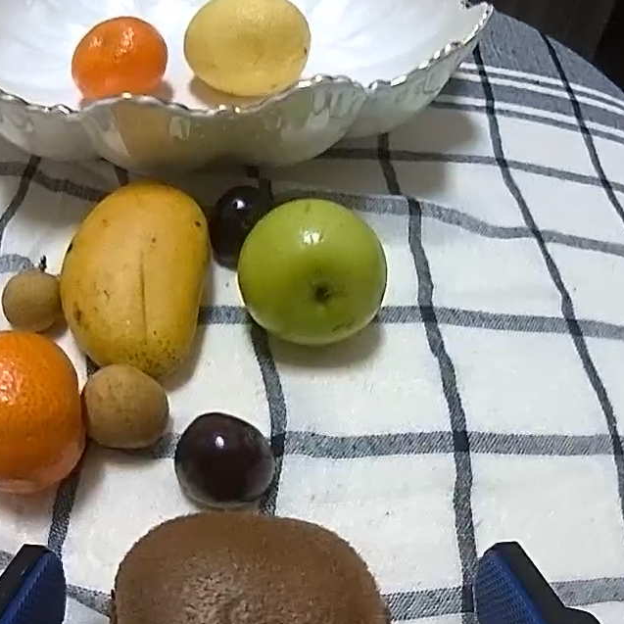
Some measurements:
(1) If pixels are streamed from the bottom row upward, does the green apple arrive before the lemon?
Solution: yes
(2) Drag the mango horizontally toward the nearest side edge of the frame. Which of its sides is at the front, right or left?
Solution: left
(3) Horizontally in the camera view, the space between the green apple and the mango lies on which side of the mango, left or right?
Solution: right
(4) In the camera image, which one lacks the other on its right side: the lemon or the small tangerine @ (120, 55)?
Solution: the lemon
(5) If someone viewed this photo upside down, would the lemon look higher than the green apple to them?
Solution: no
